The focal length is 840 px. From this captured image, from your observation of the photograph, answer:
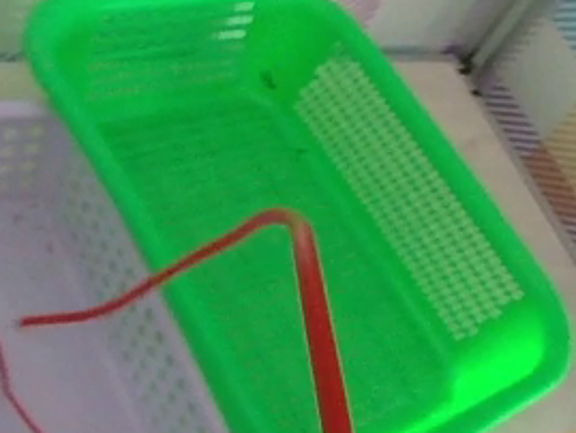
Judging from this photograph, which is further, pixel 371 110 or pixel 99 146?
pixel 371 110

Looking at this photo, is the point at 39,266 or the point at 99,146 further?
the point at 39,266

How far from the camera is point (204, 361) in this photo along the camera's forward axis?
0.447 metres

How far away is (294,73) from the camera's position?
2.294 feet

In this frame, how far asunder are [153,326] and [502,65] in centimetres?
58.7

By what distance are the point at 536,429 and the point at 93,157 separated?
0.385 m

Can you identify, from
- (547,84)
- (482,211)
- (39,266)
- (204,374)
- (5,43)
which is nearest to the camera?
(204,374)

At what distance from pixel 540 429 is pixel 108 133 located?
393 mm

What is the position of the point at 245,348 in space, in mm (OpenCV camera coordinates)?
(-28, 89, 562)

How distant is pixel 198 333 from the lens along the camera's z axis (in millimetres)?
448

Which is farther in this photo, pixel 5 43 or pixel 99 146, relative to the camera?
pixel 5 43

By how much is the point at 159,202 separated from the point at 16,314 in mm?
137

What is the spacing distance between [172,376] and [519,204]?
0.442 m

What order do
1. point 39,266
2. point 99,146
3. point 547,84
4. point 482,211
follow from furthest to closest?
point 547,84 → point 482,211 → point 39,266 → point 99,146

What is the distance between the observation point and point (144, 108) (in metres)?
0.654

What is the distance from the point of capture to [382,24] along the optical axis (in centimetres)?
83.4

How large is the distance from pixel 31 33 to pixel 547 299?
374 mm

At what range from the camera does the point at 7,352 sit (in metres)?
0.498

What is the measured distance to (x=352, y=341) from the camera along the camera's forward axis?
600 millimetres

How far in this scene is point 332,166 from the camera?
68.8 centimetres

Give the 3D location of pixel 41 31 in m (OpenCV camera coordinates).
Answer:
(-0.147, -0.110, 0.533)

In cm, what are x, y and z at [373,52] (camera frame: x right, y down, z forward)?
(6.6, -12.4, 65.7)

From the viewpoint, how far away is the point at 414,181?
2.095 ft
